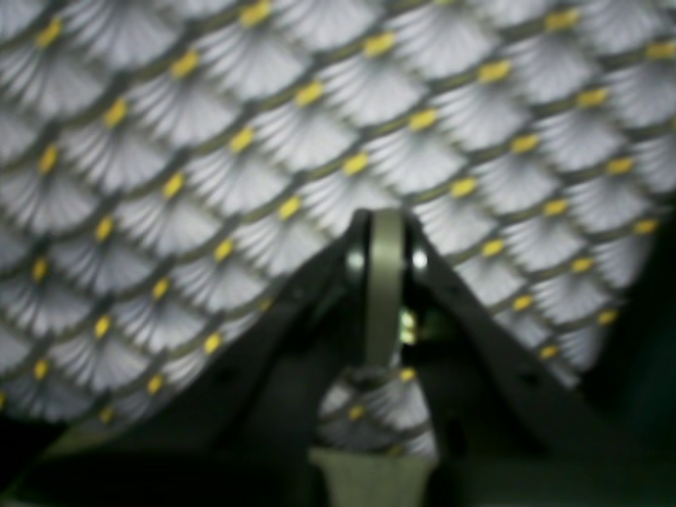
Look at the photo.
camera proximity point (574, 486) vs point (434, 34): point (574, 486)
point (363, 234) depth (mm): 102
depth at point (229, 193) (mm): 134
